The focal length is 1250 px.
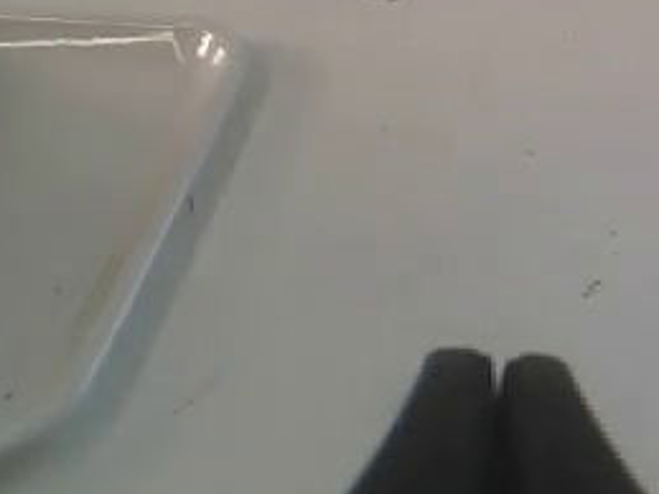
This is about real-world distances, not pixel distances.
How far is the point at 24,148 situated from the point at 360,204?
11.7 cm

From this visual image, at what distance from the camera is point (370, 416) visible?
0.324m

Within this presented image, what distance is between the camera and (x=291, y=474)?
0.316 metres

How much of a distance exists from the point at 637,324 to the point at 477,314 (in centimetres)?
4.3

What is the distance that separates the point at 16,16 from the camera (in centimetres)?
47.6

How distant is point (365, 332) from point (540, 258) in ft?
0.175

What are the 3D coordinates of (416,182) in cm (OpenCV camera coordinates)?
(2.6, -2.0, 38.7)

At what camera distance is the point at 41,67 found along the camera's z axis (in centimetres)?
45.8

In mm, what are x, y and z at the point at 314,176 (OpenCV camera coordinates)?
(-5, -22, 398)

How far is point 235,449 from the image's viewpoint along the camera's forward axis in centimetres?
32.6

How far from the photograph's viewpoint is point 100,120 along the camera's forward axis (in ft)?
1.409

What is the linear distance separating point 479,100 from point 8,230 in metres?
0.151

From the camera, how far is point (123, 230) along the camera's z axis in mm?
388

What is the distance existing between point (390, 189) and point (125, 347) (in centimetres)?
9.0

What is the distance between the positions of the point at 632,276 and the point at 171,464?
12.9 cm

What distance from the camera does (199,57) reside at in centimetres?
44.8

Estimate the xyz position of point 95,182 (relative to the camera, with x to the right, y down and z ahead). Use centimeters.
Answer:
(-7.3, -2.1, 40.7)

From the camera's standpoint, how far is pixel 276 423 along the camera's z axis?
0.330m
